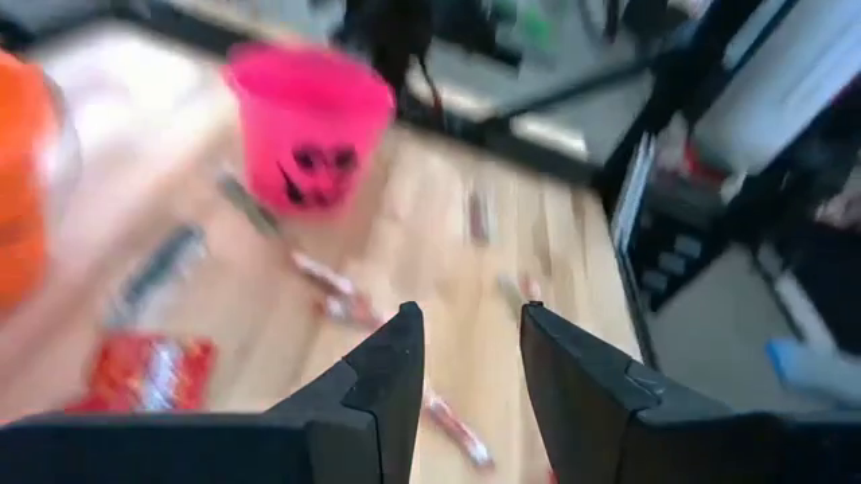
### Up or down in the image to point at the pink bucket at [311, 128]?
Up

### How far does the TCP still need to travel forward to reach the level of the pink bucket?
27.2 cm

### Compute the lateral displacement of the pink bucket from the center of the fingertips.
Left: 11.2 cm

